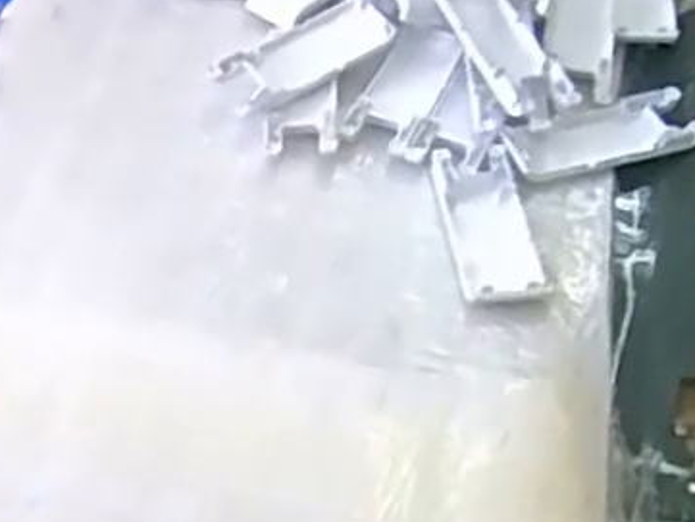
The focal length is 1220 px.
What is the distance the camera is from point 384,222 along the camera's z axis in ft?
2.050

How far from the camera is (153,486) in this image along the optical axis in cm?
50.9

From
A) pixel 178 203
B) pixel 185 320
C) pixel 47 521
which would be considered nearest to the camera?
pixel 47 521

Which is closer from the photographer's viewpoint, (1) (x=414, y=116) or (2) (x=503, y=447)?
(2) (x=503, y=447)

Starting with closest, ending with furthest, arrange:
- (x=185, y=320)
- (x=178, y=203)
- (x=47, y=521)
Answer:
(x=47, y=521) < (x=185, y=320) < (x=178, y=203)

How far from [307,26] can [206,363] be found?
9.31 inches

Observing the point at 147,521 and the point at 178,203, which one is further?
the point at 178,203

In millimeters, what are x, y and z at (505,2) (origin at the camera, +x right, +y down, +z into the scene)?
(88, -144, 688)

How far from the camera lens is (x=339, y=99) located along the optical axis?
2.200 feet

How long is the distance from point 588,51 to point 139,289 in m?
0.296

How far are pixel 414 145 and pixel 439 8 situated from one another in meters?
0.091

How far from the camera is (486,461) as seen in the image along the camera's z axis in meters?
0.528

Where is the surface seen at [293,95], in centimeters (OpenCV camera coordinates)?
(-3.0, -9.1, 66.8)

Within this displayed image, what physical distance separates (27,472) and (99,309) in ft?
0.313

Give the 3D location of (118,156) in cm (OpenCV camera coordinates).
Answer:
(-12.5, -5.7, 65.9)

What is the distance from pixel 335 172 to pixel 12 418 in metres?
0.222

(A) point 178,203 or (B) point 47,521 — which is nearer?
(B) point 47,521

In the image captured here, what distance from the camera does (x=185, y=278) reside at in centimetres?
59.2

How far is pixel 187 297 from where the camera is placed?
1.911 ft

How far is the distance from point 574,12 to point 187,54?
8.85 inches

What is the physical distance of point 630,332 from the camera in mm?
605

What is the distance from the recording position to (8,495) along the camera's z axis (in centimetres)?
50.0

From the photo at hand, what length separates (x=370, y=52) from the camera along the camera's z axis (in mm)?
689
